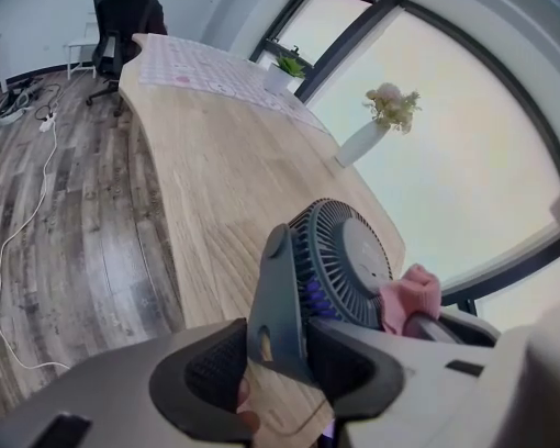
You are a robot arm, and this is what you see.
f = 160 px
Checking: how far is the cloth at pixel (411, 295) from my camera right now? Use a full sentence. The cloth at pixel (411, 295) is at a depth of 104 mm.
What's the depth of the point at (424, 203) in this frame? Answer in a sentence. The camera's distance to the point at (424, 203) comes out to 769 mm.
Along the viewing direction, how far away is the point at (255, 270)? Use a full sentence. Measured from the camera, the point at (255, 270) is 177 mm away.
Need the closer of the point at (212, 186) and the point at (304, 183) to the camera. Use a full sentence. Comparing how far the point at (212, 186) and the point at (304, 183) are from the camera, the nearer is the point at (212, 186).
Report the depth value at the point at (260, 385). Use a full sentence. The camera sees the point at (260, 385) at a depth of 114 mm.
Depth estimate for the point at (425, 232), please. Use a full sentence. In camera coordinates, the point at (425, 232) has a depth of 782 mm.
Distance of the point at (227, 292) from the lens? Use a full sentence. Relative to the camera, the point at (227, 292) sits at a depth of 149 mm.
